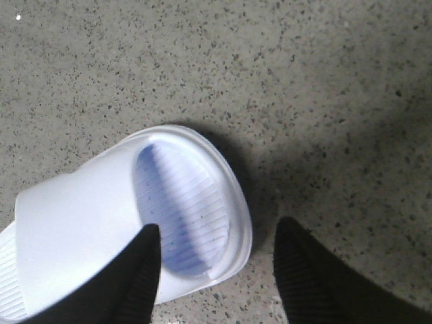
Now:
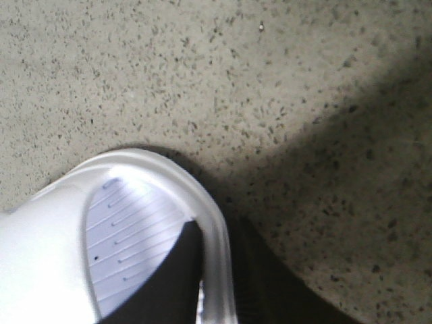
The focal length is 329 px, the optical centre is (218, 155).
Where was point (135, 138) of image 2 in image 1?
[178, 117]
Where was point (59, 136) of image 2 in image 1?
[109, 106]
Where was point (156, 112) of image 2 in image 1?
[200, 101]
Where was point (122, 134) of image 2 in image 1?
[167, 113]
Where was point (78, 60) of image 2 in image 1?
[143, 52]
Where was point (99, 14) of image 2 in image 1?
[170, 23]
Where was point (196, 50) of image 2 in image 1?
[242, 64]
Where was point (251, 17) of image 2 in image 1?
[287, 51]
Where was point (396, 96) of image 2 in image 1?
[369, 117]
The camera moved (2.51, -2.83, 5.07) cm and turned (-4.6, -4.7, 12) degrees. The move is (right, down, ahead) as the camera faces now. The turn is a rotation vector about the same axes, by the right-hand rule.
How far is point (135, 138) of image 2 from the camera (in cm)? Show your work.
Match in image 1: (178, 117)
Lens distortion: small
With the camera's turn undone = (178, 117) rotated by (4.6, 4.7, -12) degrees = (195, 97)
Disparity in x = 195 - 135 = 60 px
Pixels from centre = 195 - 218 = -23 px
Depth = (focal length * move right - pixels from centre * move ahead) / disparity = (329 * 2.51 - (-23) * 5.07) / 60 = (825.79 - (-116.61)) / 60 = 942.4 / 60 = 15.7 cm
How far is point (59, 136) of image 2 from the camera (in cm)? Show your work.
Match in image 1: (109, 106)
Lens distortion: small
With the camera's turn undone = (109, 106) rotated by (4.6, 4.7, -12) degrees = (127, 101)
Disparity in x = 127 - 59 = 68 px
Pixels from centre = 127 - 218 = -91 px
Depth = (focal length * move right - pixels from centre * move ahead) / disparity = (329 * 2.51 - (-91) * 5.07) / 68 = (825.79 - (-461.37)) / 68 = 1287.16 / 68 = 18.9 cm
